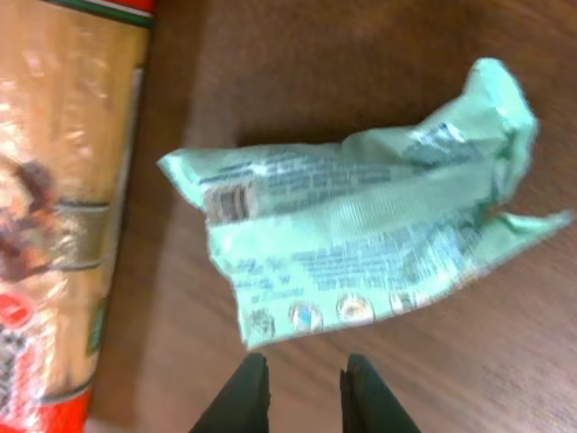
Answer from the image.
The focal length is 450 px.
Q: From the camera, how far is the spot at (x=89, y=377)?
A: 23 centimetres
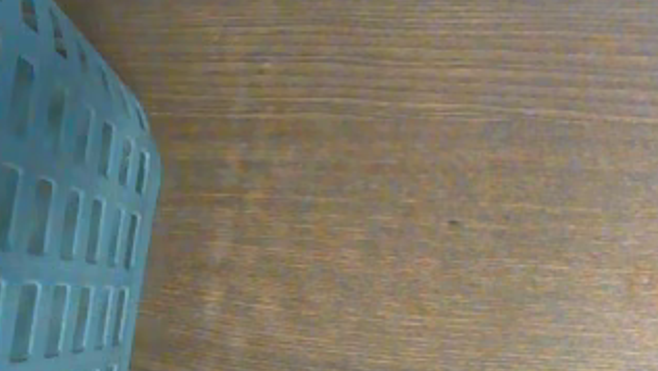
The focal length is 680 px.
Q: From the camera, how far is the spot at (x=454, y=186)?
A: 36 centimetres
